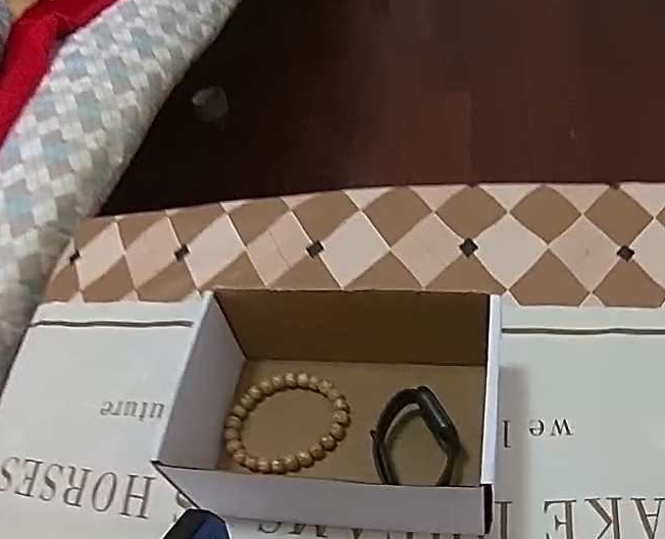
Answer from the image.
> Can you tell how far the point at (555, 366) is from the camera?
Roughly 38.5 cm.
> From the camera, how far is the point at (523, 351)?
About 39.9 cm from the camera.
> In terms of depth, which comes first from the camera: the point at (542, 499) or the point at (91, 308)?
I'd say the point at (542, 499).
